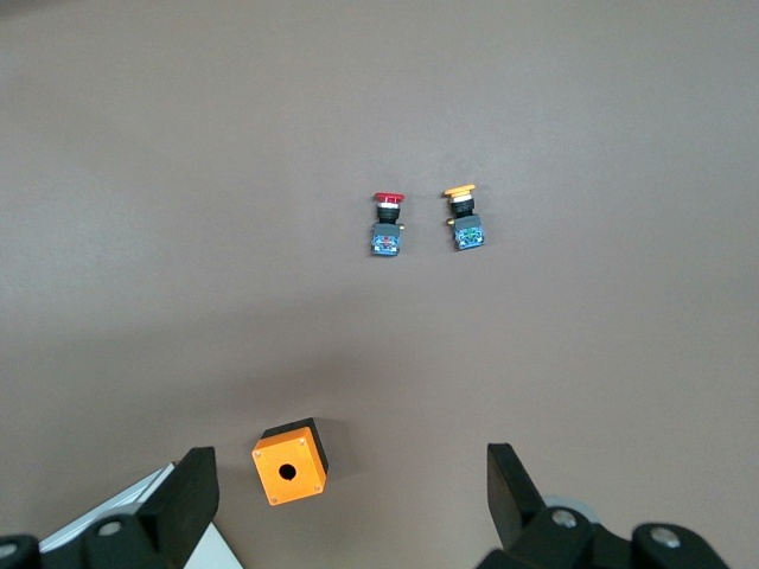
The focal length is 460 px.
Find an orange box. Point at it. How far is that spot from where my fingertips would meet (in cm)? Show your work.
Where the fingertips would meet: pixel (351, 453), depth: about 16.4 cm
Orange box: pixel (288, 453), depth: about 57.2 cm
Ahead = object depth - fingertip depth = 57.2 - 16.4 = 40.8 cm
Right of the fingertips: about -10.6 cm
Down from the fingertips: about 14.9 cm
Straight-line distance = sqrt(ahead^2 + right^2 + down^2) = sqrt(40.8^2 + (-10.6)^2 + 14.9^2) = 44.7 cm
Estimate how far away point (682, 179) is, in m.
0.585
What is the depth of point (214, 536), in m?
0.634
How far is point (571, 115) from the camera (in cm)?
57.8
